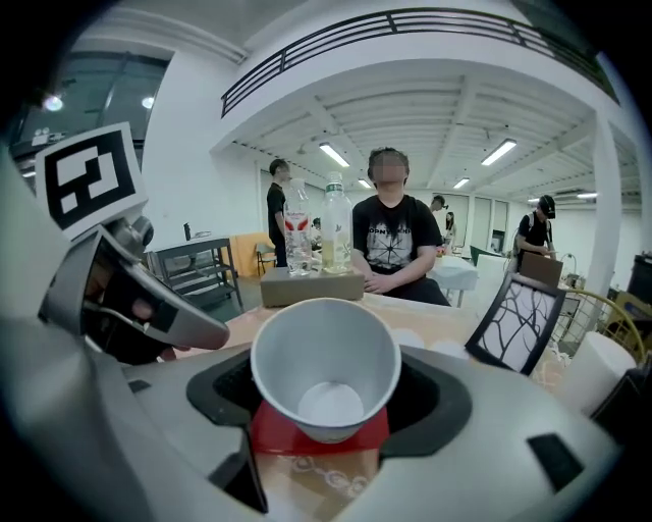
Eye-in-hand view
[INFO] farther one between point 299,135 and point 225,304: Point 299,135.
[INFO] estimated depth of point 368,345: 0.10 m.
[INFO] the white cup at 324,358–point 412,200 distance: 0.83 m.
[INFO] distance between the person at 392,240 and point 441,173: 4.86 m.
